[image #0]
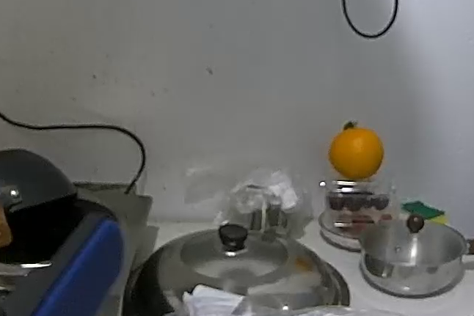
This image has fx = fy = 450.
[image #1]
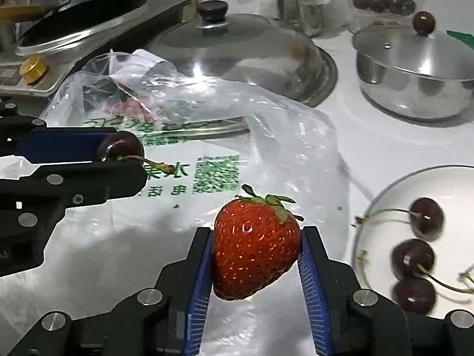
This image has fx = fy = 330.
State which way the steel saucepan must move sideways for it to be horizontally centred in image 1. Left
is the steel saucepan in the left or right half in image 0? Right
